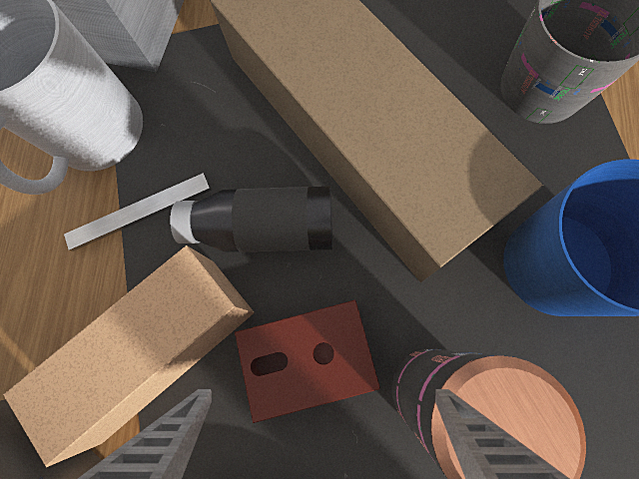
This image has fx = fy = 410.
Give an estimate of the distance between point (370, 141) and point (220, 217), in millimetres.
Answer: 107
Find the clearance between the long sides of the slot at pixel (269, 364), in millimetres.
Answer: 11
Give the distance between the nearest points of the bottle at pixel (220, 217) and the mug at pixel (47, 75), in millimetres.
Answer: 74
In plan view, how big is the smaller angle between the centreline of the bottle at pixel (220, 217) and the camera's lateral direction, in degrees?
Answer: 1
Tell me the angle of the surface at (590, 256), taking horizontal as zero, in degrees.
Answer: 0
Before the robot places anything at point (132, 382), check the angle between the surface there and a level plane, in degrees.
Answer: 0
